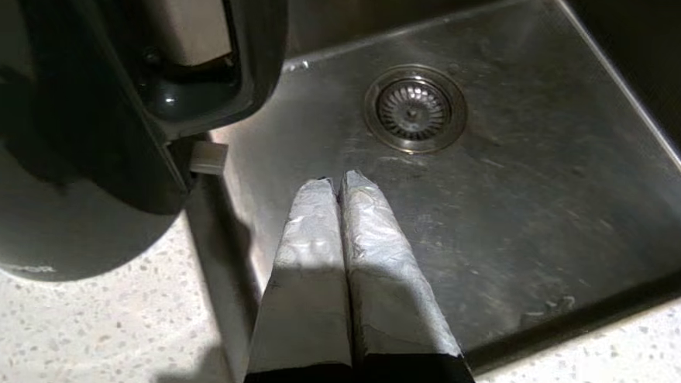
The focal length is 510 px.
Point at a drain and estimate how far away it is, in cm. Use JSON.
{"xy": [416, 104], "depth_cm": 58.1}
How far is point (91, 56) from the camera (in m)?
0.17
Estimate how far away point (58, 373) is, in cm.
25.3
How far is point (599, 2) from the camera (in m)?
0.57
